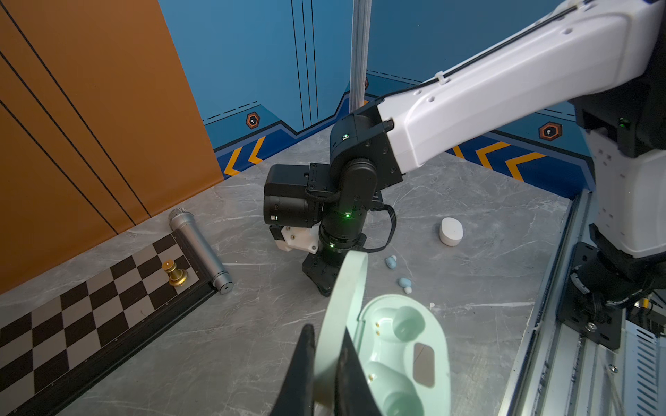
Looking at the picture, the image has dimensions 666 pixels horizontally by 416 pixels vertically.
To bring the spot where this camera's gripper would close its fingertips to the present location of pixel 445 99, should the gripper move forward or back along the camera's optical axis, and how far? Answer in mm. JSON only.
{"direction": "forward", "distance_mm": 98}

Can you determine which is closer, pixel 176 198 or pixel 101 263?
pixel 101 263

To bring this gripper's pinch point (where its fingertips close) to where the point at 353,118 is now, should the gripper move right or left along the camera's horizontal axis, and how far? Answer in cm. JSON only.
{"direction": "right", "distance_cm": 3.1}

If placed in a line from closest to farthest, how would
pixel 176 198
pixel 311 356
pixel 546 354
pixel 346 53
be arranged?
pixel 311 356
pixel 546 354
pixel 176 198
pixel 346 53

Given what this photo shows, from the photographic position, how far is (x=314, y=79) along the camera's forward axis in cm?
78.2

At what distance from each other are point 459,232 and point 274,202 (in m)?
0.399

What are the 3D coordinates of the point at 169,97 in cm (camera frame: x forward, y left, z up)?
(51.4, 34.2, 21.7)

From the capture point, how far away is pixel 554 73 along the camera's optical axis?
174 millimetres

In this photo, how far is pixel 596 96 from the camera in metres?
0.216

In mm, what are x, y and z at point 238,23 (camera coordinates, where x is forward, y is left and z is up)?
(551, 203, 397)

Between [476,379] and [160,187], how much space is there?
72.2 cm

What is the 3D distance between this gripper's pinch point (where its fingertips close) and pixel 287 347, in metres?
0.313

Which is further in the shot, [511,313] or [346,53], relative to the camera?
[346,53]

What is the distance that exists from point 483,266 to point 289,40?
70.8 cm

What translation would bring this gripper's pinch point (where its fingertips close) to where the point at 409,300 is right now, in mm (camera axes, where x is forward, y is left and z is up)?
(17, -41, 8)

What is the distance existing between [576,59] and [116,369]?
616 millimetres

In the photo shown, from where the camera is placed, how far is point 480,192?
0.595 metres

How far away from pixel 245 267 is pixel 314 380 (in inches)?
16.62

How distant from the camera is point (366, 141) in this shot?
20.7 cm

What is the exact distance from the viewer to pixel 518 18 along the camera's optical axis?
0.538 metres

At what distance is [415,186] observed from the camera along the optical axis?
618 mm

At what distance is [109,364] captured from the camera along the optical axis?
0.338 m

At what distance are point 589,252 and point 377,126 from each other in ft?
1.786

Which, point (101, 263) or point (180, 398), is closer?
point (180, 398)

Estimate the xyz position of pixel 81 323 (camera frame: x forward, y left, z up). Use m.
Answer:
(0.356, 0.372, -0.172)

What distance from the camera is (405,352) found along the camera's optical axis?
95 mm

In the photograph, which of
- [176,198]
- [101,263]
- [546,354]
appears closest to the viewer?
[546,354]
